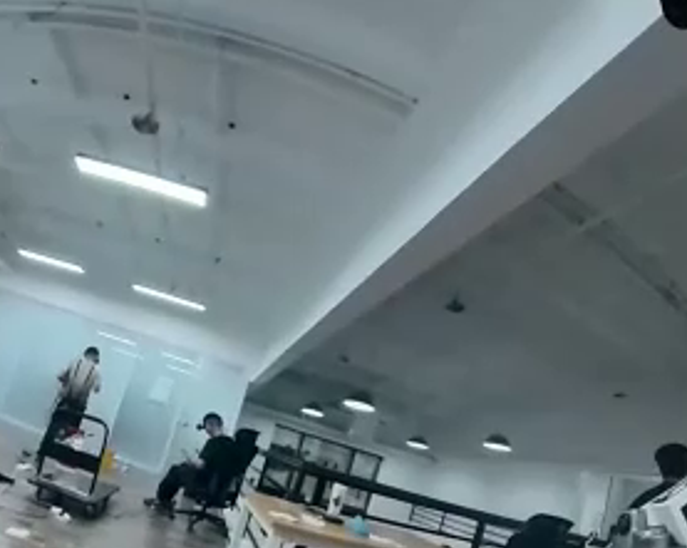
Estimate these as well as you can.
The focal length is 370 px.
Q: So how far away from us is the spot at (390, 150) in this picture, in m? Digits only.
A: 3.356
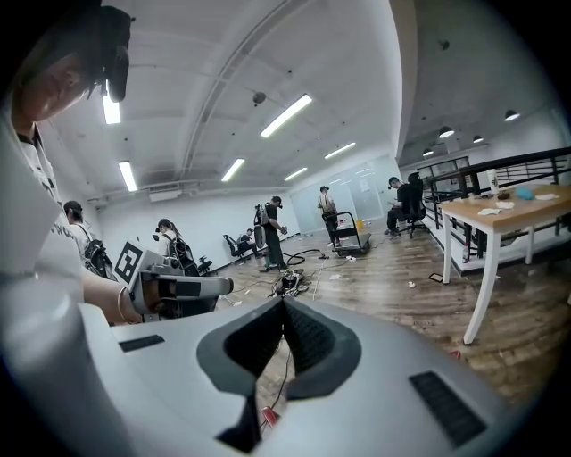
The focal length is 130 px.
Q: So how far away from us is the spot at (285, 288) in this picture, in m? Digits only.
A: 1.895
